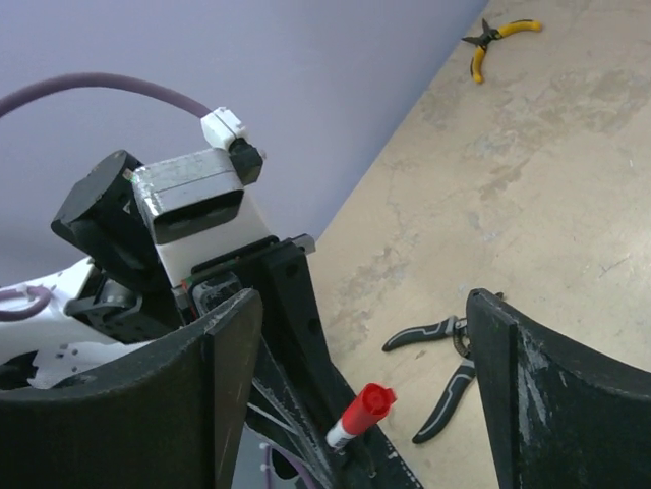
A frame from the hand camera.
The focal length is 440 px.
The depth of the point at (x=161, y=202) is 18.9 centimetres.
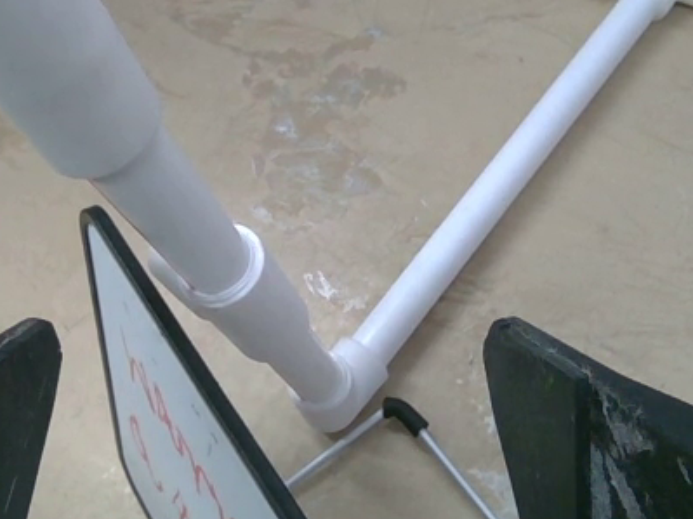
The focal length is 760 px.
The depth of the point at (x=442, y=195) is 48.3 centimetres.
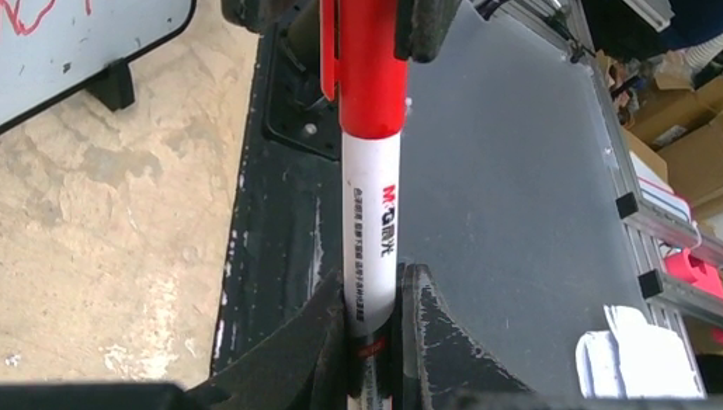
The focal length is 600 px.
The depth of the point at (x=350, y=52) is 8.9 centimetres.
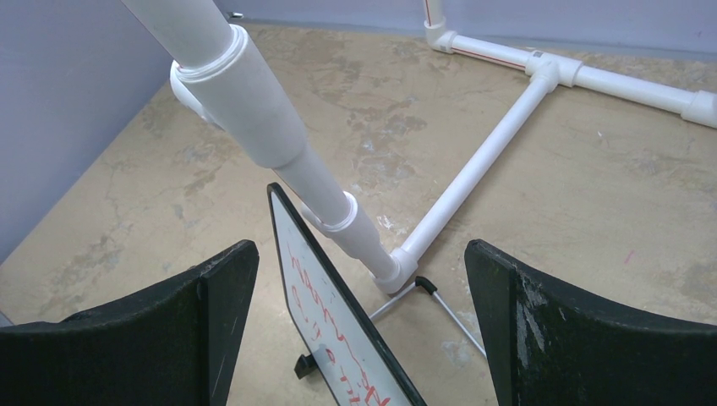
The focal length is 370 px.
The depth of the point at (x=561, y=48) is 54.5 centimetres.
